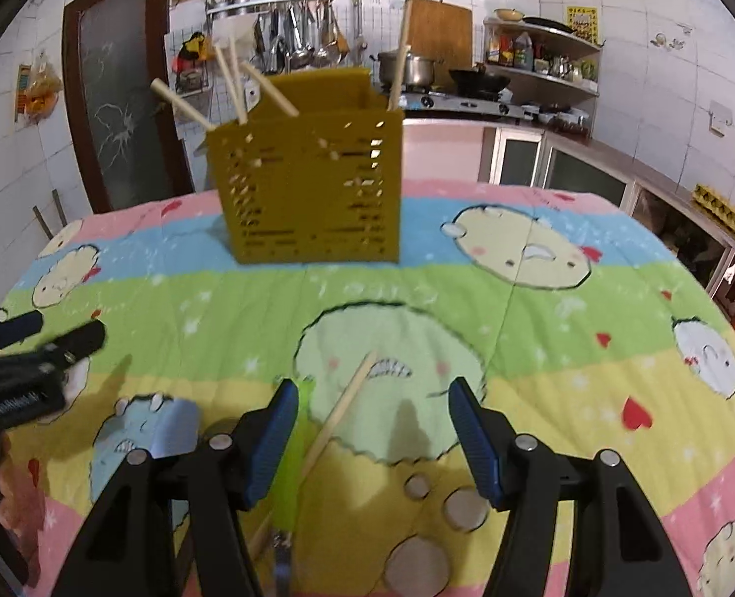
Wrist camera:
How long would a straight line from the striped cartoon cloth at (x=569, y=353) to the green-handled utensil at (x=291, y=467) be? Round it. Write numbers in words.

Eighteen centimetres.

does the camera sit more than 9 centimetres from the loose chopstick at (x=343, y=408)
Write 1 for yes and 0 for no.

1

What distance is the striped cartoon cloth at (x=569, y=353) from the camera at? Round it. Write numbers in words.

Seventeen centimetres.

Give the 3D distance separating the loose chopstick at (x=343, y=408) and the surface at (x=190, y=271). Round it. Write numbers in words.

Twenty centimetres.

